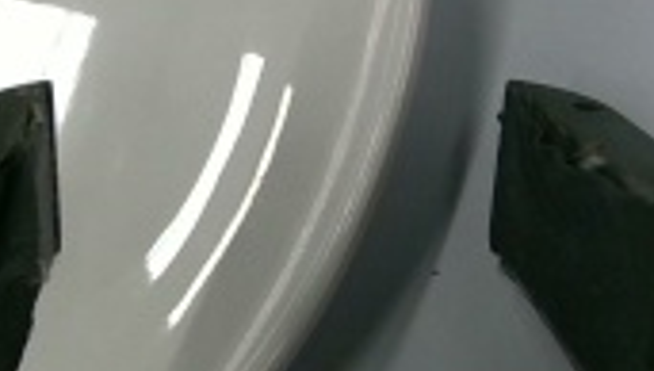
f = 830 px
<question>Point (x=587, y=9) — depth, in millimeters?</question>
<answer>That's 117 millimeters.</answer>
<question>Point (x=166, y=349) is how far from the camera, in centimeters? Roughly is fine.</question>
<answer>The depth is 14 centimeters.</answer>
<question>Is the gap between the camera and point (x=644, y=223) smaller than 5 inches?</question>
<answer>Yes</answer>
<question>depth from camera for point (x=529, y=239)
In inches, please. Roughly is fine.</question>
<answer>Around 4 inches.</answer>
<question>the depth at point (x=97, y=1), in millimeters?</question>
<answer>The camera is 160 millimeters from point (x=97, y=1).</answer>
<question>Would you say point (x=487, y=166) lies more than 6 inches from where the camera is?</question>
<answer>No</answer>
